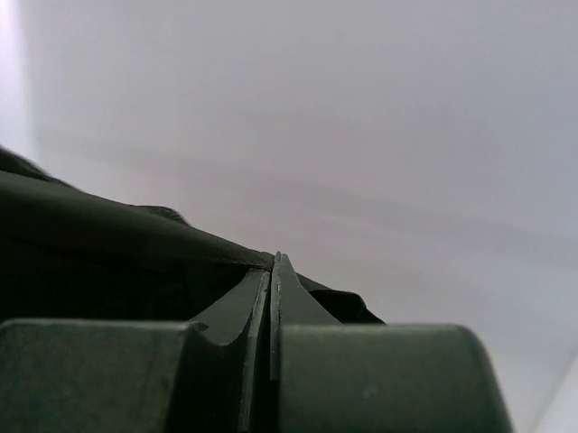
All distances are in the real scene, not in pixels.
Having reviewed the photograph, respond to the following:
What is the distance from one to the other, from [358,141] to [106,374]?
0.54m

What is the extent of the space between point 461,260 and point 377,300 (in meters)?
0.17

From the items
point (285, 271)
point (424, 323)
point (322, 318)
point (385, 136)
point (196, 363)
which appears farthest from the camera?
point (424, 323)

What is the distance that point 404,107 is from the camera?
0.50 metres

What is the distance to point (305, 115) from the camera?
1.786 feet

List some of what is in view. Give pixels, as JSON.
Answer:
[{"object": "black cloth", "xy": [90, 244]}]

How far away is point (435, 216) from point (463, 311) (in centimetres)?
19.9

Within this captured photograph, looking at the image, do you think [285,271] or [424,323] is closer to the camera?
[285,271]

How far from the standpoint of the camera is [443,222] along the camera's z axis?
562 mm

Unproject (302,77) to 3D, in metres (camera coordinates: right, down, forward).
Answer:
(0.020, -0.215, 0.524)

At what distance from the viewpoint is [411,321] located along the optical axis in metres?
0.66

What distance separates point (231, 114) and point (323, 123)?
0.15 meters

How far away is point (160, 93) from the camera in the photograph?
59.4cm

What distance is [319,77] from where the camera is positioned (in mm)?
518

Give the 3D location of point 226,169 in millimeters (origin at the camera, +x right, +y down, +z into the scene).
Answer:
(-110, -93, 620)

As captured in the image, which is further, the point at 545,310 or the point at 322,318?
the point at 545,310

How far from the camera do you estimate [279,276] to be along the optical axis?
113 mm

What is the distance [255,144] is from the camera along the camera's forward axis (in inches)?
23.11
